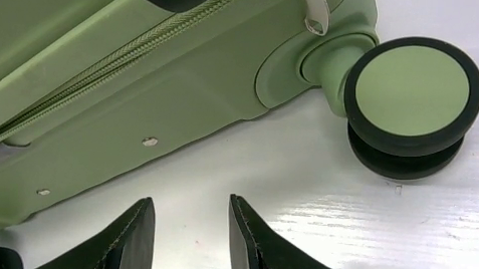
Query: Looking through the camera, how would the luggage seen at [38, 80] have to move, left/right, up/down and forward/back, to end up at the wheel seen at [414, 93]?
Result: 15.6cm to the right, 0.4cm down, 0.6cm forward
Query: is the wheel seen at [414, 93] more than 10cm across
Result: No
